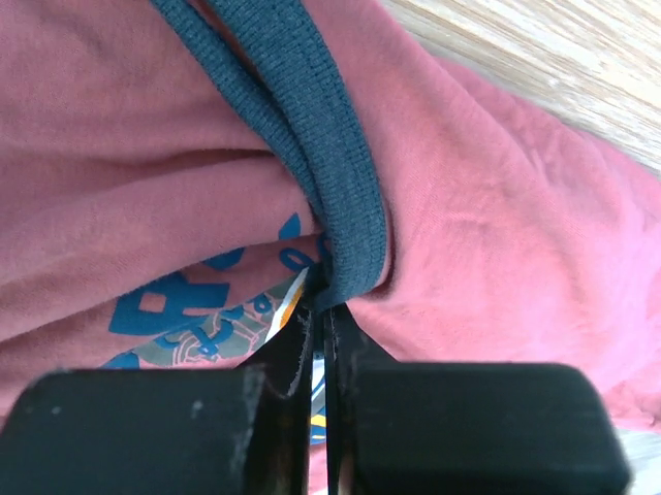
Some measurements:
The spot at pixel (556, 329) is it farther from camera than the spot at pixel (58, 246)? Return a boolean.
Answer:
true
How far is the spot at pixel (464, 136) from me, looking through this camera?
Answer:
0.115 m
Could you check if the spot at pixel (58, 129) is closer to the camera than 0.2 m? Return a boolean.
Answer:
true
